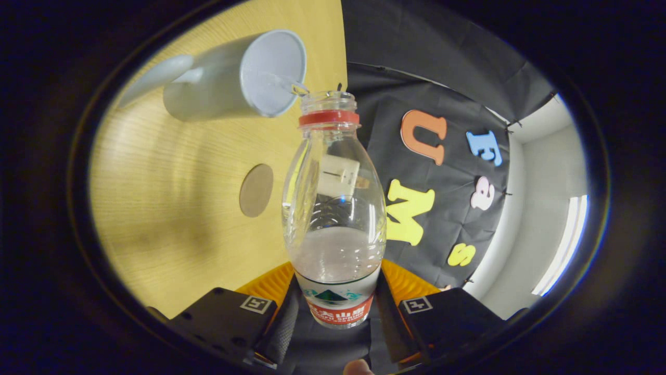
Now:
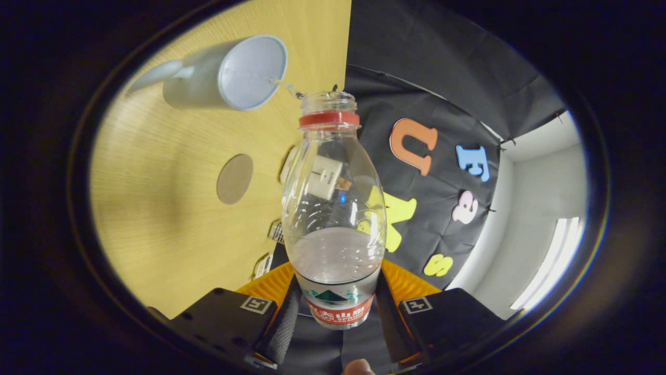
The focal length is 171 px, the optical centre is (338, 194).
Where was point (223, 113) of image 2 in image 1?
[237, 122]
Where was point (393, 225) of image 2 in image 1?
[414, 218]
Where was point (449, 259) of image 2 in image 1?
[472, 247]
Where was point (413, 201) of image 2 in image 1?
[431, 192]
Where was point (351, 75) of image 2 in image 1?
[353, 72]
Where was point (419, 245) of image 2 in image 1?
[441, 236]
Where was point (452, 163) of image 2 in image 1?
[465, 150]
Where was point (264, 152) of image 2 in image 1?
[282, 159]
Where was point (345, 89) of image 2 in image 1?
[348, 87]
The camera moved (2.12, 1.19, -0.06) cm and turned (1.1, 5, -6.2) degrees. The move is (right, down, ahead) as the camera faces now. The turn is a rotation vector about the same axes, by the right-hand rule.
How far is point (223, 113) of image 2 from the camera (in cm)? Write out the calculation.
Match in image 1: (237, 122)
Lens distortion: too large to triangulate
Estimated depth ≈ 17.6 cm
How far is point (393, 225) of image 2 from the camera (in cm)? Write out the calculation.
Match in image 1: (414, 218)
Lens distortion: too large to triangulate
Estimated depth ≈ 86.6 cm
